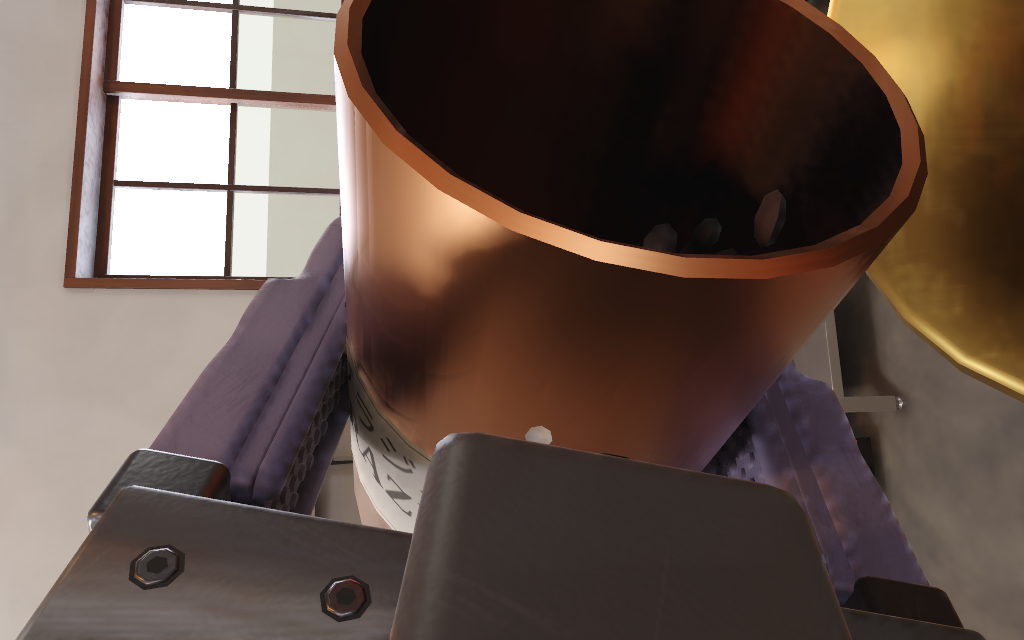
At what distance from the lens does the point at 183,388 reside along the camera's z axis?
1.917 meters

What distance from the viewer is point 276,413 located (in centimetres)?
9.7

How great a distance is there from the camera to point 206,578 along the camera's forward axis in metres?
0.065

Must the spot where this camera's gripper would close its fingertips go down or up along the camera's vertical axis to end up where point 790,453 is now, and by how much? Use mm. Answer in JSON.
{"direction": "down", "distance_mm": 25}

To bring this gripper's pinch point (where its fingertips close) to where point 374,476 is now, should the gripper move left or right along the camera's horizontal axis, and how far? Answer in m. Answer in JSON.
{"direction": "left", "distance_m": 0.033}

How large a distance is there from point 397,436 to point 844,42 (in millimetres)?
87

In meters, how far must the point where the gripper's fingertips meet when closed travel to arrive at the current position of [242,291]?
2.000

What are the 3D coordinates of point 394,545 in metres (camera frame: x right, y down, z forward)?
(-0.012, 0.023, 0.071)

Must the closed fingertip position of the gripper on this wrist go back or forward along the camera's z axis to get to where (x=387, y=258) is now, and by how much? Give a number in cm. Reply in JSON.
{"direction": "back", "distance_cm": 7.8}

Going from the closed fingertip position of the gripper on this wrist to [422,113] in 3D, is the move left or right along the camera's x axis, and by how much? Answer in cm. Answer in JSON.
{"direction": "left", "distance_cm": 2.2}

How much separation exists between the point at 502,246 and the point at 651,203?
0.271ft

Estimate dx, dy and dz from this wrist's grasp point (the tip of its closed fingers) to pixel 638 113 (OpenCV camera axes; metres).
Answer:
(0.017, -0.035, -0.029)

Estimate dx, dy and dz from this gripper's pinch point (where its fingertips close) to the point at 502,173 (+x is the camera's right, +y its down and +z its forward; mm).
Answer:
(-9, -27, -17)

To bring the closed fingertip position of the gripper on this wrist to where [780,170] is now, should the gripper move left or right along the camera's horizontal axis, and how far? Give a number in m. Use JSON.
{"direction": "right", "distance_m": 0.037}

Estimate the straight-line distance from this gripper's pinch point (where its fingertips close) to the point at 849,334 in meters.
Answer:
1.942

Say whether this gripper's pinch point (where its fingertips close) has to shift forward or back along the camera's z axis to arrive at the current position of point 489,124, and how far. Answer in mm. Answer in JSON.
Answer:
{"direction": "back", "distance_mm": 28}

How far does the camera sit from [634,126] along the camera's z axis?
0.432 ft

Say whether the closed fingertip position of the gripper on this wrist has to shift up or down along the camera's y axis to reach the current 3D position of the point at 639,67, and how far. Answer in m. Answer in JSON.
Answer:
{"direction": "up", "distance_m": 0.042}

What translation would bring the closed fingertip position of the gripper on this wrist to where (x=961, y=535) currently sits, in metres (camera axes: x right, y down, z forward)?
(0.983, 0.478, 1.361)

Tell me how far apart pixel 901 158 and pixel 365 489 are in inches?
4.31
